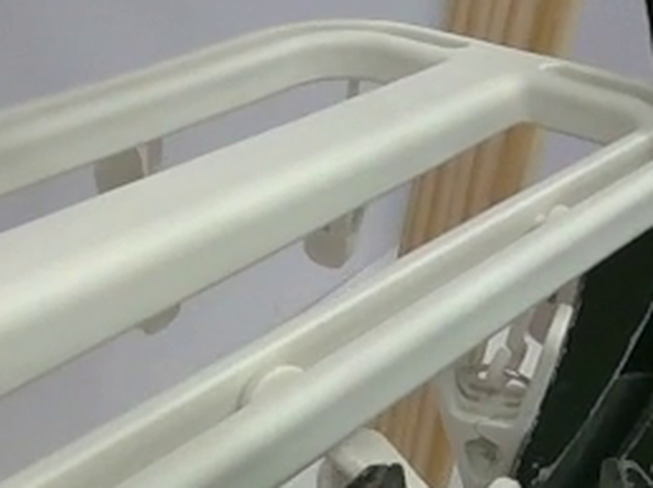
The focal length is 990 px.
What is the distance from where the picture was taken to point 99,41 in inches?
24.40

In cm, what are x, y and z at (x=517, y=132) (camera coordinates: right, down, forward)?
(7.4, -4.3, 38.3)

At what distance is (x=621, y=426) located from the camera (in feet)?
0.643

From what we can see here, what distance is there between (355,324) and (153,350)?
0.641 meters

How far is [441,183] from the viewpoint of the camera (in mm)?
408

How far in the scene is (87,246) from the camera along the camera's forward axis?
0.553 ft

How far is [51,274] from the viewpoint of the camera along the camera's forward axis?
0.163 meters

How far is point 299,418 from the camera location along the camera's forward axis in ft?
0.454

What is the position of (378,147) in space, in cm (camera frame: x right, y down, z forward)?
(1.1, -1.9, 20.4)

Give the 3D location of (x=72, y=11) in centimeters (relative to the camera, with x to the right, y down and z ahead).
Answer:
(-13.7, -12.6, 59.4)

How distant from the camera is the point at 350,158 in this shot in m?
0.200

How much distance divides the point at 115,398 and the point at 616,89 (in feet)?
1.978

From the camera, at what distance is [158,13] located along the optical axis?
65.2cm

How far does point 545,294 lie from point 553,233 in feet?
0.038

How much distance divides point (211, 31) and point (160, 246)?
21.53 inches

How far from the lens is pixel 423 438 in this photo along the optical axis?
0.460 metres

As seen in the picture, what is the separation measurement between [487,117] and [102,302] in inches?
4.02
